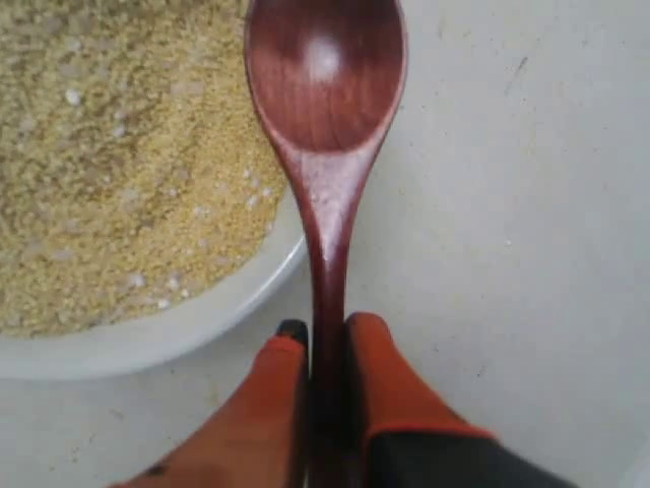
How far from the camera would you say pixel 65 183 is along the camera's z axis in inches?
4.82

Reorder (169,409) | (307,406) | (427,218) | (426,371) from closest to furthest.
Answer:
1. (307,406)
2. (169,409)
3. (427,218)
4. (426,371)

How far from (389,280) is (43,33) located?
18.1cm

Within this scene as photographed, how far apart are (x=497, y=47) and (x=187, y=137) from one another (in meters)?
0.17

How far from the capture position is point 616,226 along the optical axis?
1.136ft

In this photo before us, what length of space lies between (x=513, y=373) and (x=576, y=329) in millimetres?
65

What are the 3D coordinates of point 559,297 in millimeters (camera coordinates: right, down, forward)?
(156, 49, 334)

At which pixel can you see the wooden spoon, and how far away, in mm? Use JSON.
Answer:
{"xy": [325, 153], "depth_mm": 108}

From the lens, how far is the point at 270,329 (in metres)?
0.22

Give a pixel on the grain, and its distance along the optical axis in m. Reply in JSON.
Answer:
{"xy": [123, 173], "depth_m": 0.132}

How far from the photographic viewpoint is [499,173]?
0.884 ft

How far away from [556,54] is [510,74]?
1.38 inches

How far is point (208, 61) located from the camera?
0.454 ft

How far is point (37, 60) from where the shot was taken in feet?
0.37

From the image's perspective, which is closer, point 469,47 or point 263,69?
point 263,69

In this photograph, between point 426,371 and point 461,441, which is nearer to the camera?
point 461,441

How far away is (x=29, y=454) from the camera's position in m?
0.18

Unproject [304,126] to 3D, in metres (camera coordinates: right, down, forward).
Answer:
(-0.004, -0.021, 0.109)

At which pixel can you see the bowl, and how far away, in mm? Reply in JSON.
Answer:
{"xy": [184, 325], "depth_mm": 140}

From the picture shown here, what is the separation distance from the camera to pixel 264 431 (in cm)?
7.2
